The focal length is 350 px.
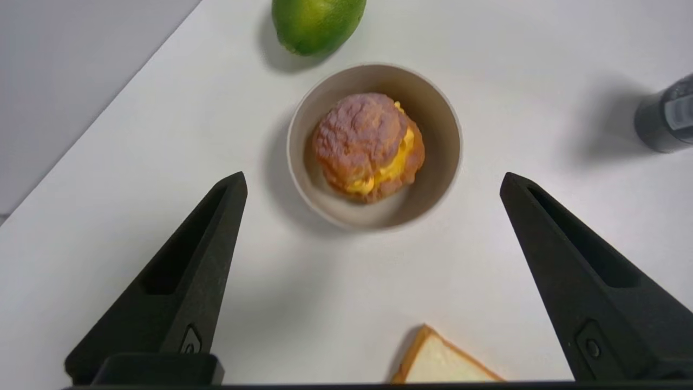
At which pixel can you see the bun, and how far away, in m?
(368, 145), 0.260 m

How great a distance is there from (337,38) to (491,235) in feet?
0.698

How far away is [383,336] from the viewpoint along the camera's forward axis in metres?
0.282

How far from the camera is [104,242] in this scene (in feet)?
1.069

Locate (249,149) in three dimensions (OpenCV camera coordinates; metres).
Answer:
(-0.087, -0.040, 0.327)

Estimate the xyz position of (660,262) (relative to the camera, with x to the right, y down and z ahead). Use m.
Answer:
(0.254, 0.056, 0.277)

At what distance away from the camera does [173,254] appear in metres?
0.086

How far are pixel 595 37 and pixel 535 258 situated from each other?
307 mm

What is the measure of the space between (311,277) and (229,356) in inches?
3.77

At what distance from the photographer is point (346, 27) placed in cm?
30.0

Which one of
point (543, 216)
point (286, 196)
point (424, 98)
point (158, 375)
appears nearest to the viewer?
point (158, 375)

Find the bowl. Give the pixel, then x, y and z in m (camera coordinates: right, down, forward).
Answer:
(444, 179), at (0.078, -0.010, 0.268)

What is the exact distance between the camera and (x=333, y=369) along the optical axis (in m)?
0.281

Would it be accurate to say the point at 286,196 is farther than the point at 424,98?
Yes

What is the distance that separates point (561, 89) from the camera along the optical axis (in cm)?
30.2

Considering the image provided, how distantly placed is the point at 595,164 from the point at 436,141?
13.8 cm

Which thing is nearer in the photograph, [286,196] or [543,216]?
[543,216]

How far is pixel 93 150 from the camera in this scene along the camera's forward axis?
345 mm

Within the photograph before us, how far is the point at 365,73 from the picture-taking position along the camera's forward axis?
0.278 metres
